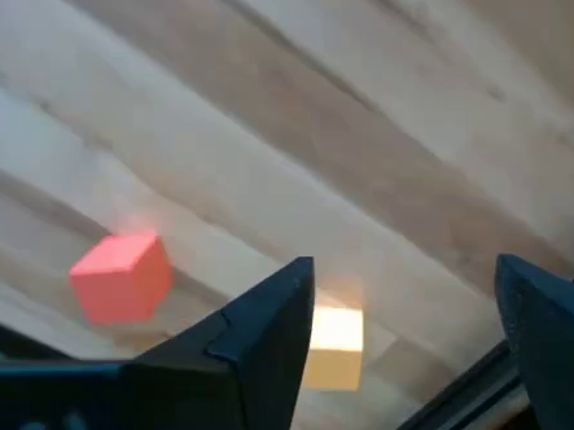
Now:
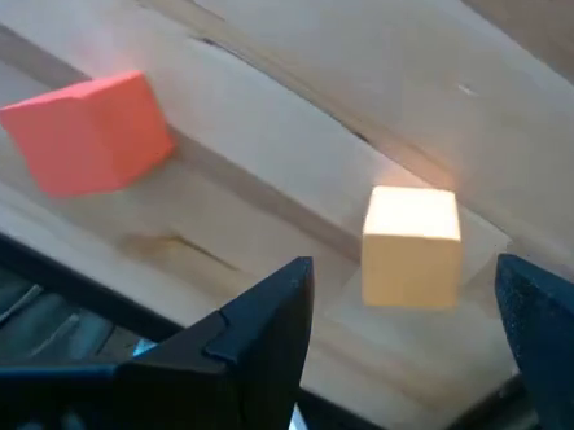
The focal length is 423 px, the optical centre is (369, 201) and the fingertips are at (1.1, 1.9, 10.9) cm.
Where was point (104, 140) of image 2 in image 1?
[140, 292]
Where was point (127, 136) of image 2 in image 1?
[151, 283]
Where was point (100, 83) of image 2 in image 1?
[134, 249]
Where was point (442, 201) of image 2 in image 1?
[354, 317]
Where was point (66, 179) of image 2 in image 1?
[109, 314]
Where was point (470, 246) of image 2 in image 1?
[372, 344]
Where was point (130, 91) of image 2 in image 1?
[152, 251]
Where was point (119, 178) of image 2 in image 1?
[147, 310]
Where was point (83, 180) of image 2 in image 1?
[121, 315]
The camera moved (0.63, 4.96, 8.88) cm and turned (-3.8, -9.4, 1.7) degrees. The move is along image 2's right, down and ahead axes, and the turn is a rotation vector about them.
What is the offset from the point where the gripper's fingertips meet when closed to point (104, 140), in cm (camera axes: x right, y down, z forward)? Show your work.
Same point in image 1: (140, 292)
Lens distortion: small
With the camera's turn undone = (140, 292) rotated by (3.8, 9.4, -1.7) degrees = (227, 263)
Disparity in x = 227 - 104 = 123 px
Pixels from centre = 227 - 369 = -142 px
Depth = (focal length * move right - pixels from centre * move ahead) / disparity = (423 * 0.63 - (-142) * 8.88) / 123 = (266.49 - (-1260.96)) / 123 = 1527.45 / 123 = 12.4 cm
Right of the camera = (x - centre x) * depth / focal length = (104 - 369) * 12.4 / 423 = -7.8 cm
Down from the camera = (y - centre y) * depth / focal length = (140 - 201) * 12.4 / 423 = -1.8 cm
Offset = (right, down, depth) - fingertips = (-7.8, -1.8, 12.4) - (1.1, 1.9, 10.9) = (-8.9, -3.7, 1.5) cm
Would the fingertips close on that exact spot? no
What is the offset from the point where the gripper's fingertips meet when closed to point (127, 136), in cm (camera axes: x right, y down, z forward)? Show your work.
Same point in image 1: (151, 283)
Lens distortion: small
With the camera's turn undone = (151, 283) rotated by (3.8, 9.4, -1.7) degrees = (236, 255)
Disparity in y = 255 - 136 = 119 px
Pixels from centre = 255 - 201 = 54 px
Depth = (focal length * move down - pixels from centre * move ahead) / disparity = (423 * 4.96 - 54 * 8.88) / 119 = (2098.08 - 479.52) / 119 = 1618.56 / 119 = 13.6 cm
Right of the camera = (x - centre x) * depth / focal length = (127 - 369) * 13.6 / 423 = -7.8 cm
Down from the camera = (y - centre y) * depth / focal length = (136 - 201) * 13.6 / 423 = -2.1 cm
Offset = (right, down, depth) - fingertips = (-7.8, -2.1, 13.6) - (1.1, 1.9, 10.9) = (-8.9, -4.0, 2.7) cm
Would the fingertips close on that exact spot? no
